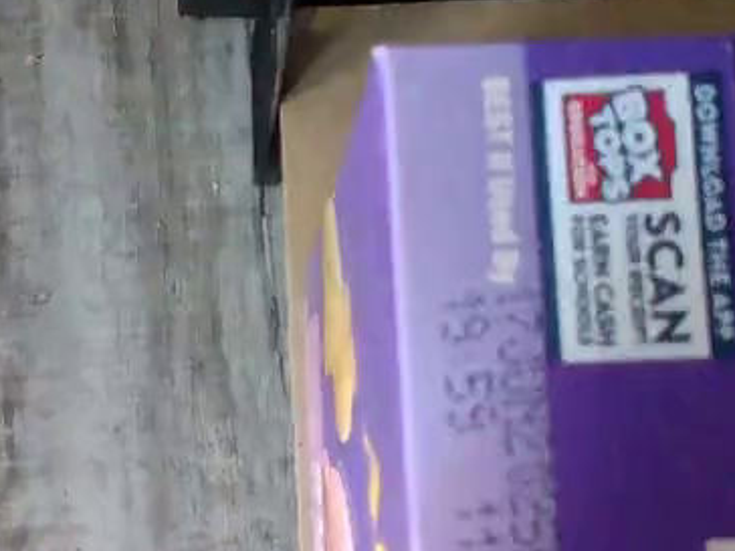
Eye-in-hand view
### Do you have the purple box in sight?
yes

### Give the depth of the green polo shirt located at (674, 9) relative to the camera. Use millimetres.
no green polo shirt in this image

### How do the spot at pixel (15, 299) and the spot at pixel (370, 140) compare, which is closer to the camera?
the spot at pixel (370, 140)

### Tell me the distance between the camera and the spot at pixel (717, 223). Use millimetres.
~107 millimeters

